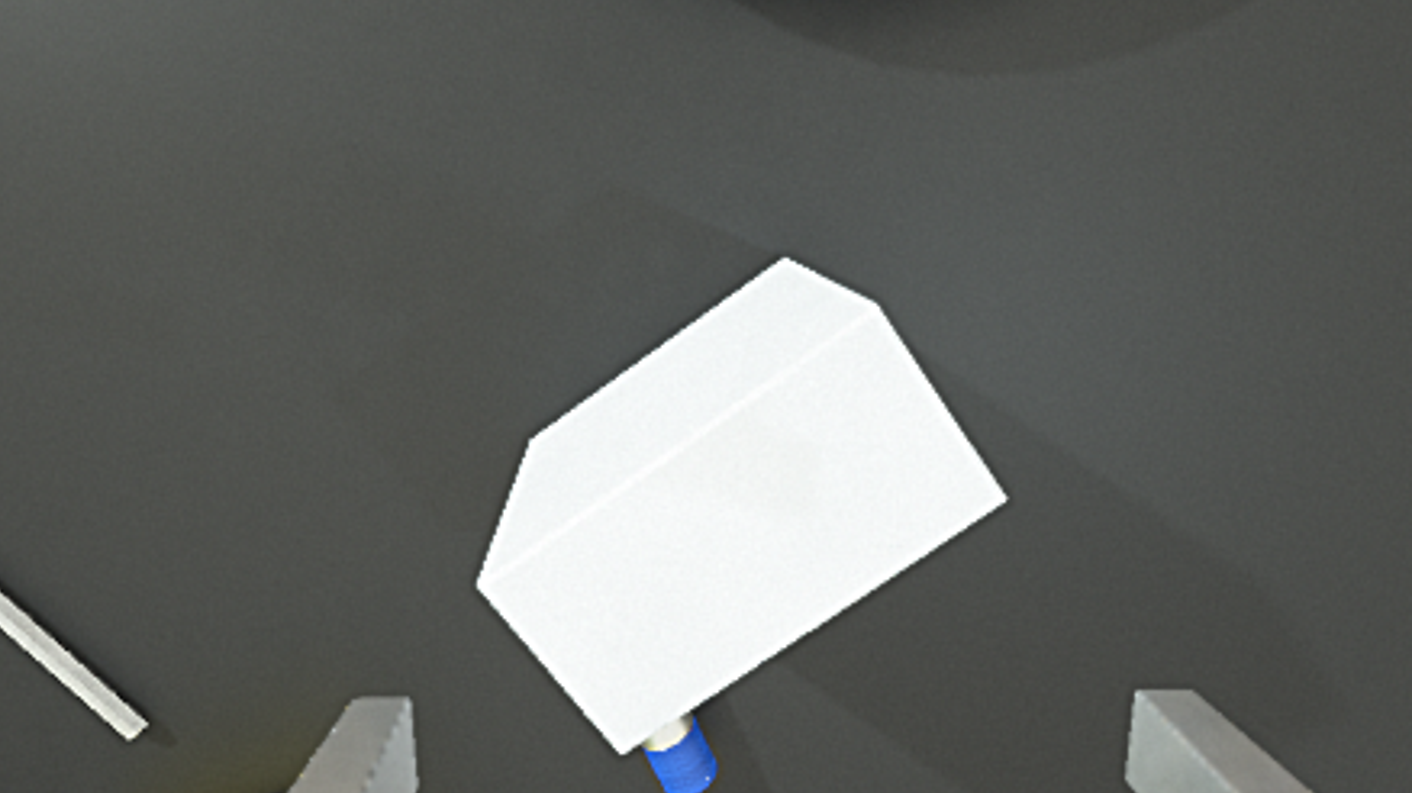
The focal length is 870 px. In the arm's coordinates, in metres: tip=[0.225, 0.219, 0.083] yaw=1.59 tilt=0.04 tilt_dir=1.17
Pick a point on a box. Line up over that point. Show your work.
Box: pixel (726, 501)
Going straight down, the gripper lands at: (720, 540)
Offset right in the image: about 0.000 m
Offset up in the image: about 0.006 m
Image right, in the arm's axes = (cos(yaw), sin(yaw)) = (cos(1.59), sin(1.59)) = (-0.019, 1.000)
Image up, in the arm's axes = (-sin(yaw), cos(yaw)) = (-1.000, -0.019)
Move = offset right * image right + offset up * image up = 0.000 * (-0.019, 1.000) + 0.006 * (-1.000, -0.019) = (-0.006, 0.000) m
New position = tip + move = (0.225, 0.219) + (-0.006, 0.000) = (0.219, 0.219) m
Length of the move = sqrt((-0.006)^2 + 0.000^2) = 0.006 m
Lined up before the move (within 0.02 m)? 0.006 < 0.02, so yes
